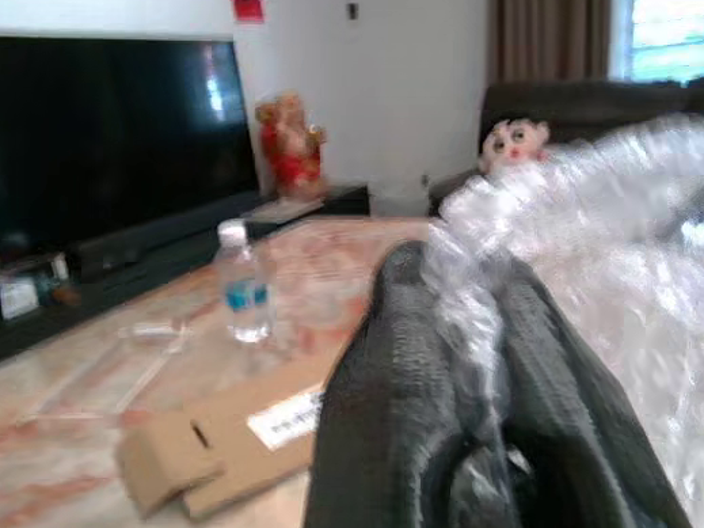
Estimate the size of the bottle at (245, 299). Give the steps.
Actual span ≈ 14.0 cm
Endpoints: (233, 221), (252, 343)
Apparent span = √((252 - 233)² + (343 - 221)²) = 123 px
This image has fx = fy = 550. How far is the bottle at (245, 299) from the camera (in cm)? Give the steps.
Depth = focal length × actual span / apparent span = 550 × 14.0 / 123 = 62.6 cm
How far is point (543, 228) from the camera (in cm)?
9.5
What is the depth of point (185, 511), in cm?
37.4
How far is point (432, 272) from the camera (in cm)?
7.8
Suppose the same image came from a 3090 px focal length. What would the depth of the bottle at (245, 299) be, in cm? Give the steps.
Depth = focal length × actual span / apparent span = 3090 × 14.0 / 123 = 351.7 cm
